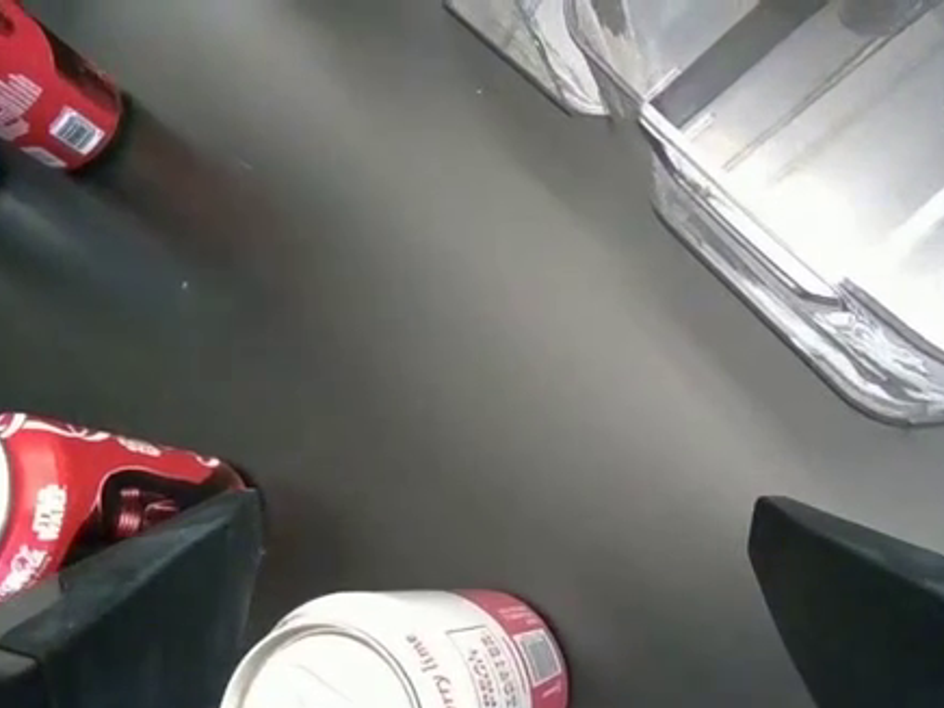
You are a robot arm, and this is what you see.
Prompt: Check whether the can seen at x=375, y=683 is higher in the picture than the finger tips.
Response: No.

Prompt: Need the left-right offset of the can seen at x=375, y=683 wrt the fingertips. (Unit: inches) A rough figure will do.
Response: From here, 1 in to the left.

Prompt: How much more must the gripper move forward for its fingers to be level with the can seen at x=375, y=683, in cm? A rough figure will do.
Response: Something like 3 cm.

